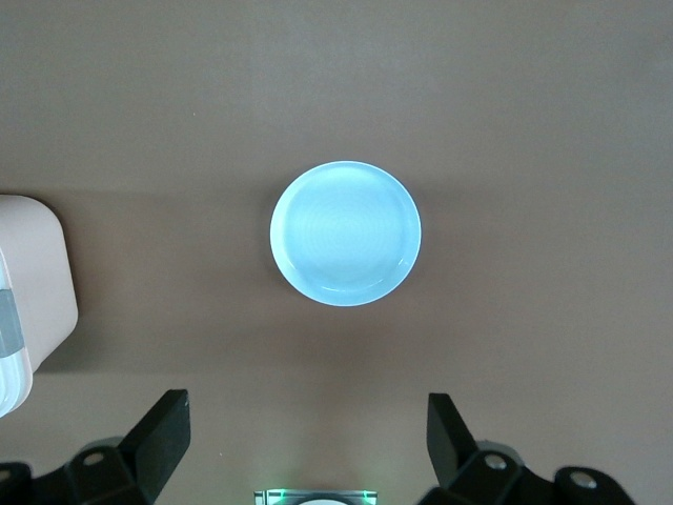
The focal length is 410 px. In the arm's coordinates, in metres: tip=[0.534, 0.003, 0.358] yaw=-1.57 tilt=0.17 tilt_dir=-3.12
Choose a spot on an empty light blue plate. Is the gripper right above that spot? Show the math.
Empty light blue plate: pixel (345, 233)
Spot straight below the gripper: (326, 220)
Offset right in the picture: about 0.024 m
Offset up in the picture: about -0.017 m
Picture right, in the arm's axes = (cos(yaw), sin(yaw)) = (cos(-1.57), sin(-1.57)) = (0.001, -1.000)
Picture up, in the arm's axes = (-sin(yaw), cos(yaw)) = (1.000, 0.001)
Move = offset right * picture right + offset up * picture up = 0.024 * (0.001, -1.000) + (-0.017) * (1.000, 0.001) = (-0.017, -0.024) m
Goal = tip + move = (0.534, 0.003) + (-0.017, -0.024) = (0.517, -0.021) m
Length of the move = sqrt((-0.017)^2 + (-0.024)^2) = 0.029 m
Lined up (within 0.02 m)? 0.029 >= 0.02, so no
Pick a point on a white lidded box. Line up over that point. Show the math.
White lidded box: pixel (25, 294)
Spot straight below the gripper: (326, 220)
Offset right in the picture: about -0.304 m
Offset up in the picture: about -0.049 m
Picture right, in the arm's axes = (cos(yaw), sin(yaw)) = (cos(-1.57), sin(-1.57)) = (0.001, -1.000)
Picture up, in the arm's axes = (-sin(yaw), cos(yaw)) = (1.000, 0.001)
Move = offset right * picture right + offset up * picture up = -0.304 * (0.001, -1.000) + (-0.049) * (1.000, 0.001) = (-0.049, 0.304) m
Goal = tip + move = (0.534, 0.003) + (-0.049, 0.304) = (0.485, 0.307) m
Length of the move = sqrt((-0.049)^2 + 0.304^2) = 0.308 m
Already lined up (within 0.02 m)? 0.308 >= 0.02, so no
